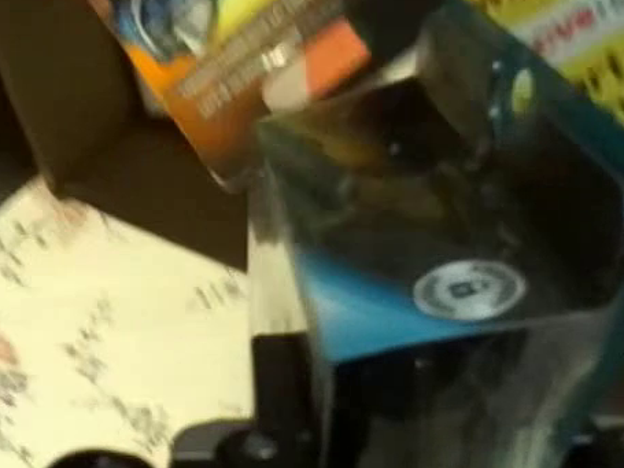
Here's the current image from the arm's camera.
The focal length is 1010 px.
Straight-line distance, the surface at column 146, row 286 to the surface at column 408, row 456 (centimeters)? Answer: about 32.7 centimeters
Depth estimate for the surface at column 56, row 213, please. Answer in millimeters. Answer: about 440 millimeters
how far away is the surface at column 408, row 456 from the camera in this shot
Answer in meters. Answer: about 0.130 meters
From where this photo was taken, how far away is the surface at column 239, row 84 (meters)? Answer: about 0.260 meters
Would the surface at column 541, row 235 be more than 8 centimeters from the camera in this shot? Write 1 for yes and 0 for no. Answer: 1
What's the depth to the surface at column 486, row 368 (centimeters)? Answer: about 12.6 centimeters
